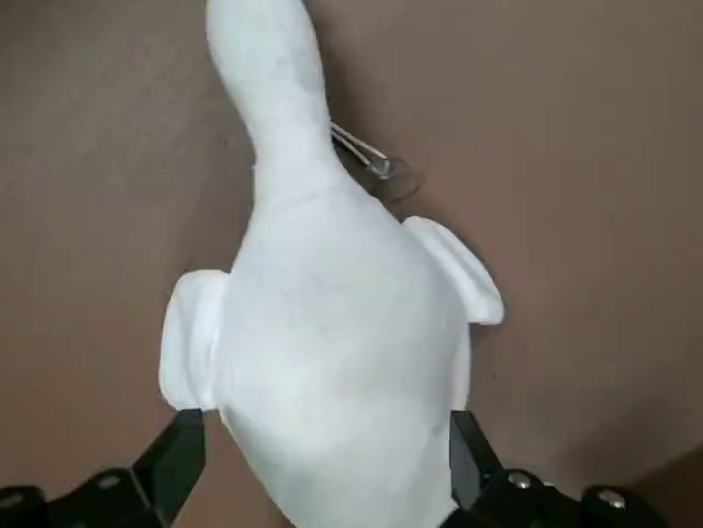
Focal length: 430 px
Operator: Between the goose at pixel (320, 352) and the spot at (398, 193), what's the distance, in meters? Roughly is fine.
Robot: Approx. 0.10m
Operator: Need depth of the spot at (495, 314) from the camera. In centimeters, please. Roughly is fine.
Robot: Approx. 20cm
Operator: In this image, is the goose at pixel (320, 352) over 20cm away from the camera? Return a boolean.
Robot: False
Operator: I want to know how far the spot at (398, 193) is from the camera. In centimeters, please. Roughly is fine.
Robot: Approx. 22cm
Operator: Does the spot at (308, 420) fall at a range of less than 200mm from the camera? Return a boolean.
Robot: True
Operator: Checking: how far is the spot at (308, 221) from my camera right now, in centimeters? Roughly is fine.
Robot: Approx. 16cm
